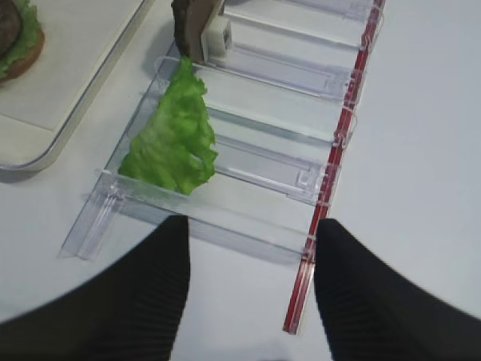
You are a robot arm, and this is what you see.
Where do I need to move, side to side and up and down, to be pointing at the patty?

left 22.1 cm; up 4.8 cm

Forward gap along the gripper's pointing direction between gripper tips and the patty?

roughly 27.2 cm

